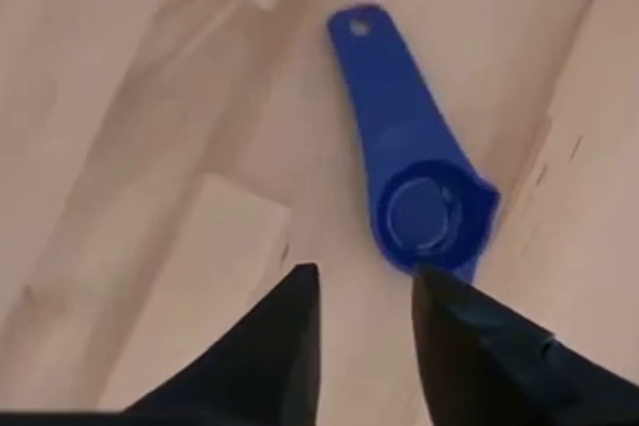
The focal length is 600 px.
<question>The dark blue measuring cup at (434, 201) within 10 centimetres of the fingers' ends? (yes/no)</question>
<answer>no</answer>
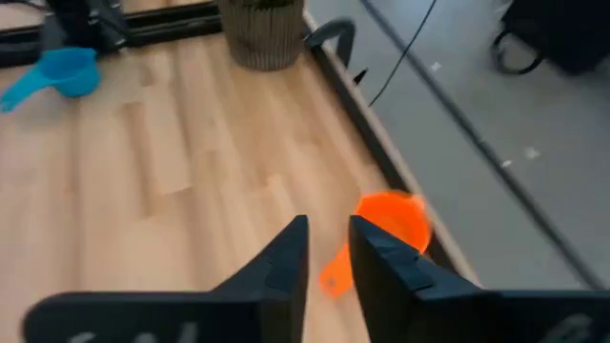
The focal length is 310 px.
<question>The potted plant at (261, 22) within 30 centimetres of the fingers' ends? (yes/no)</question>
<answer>no</answer>
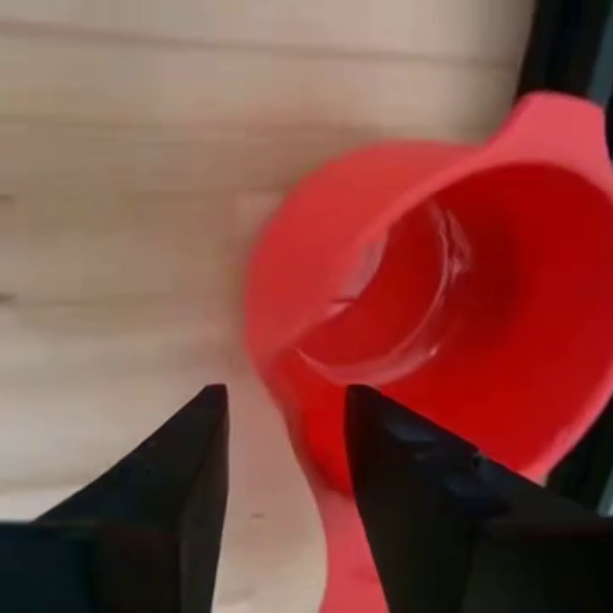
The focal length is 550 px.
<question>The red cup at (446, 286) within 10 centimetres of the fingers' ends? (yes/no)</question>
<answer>yes</answer>
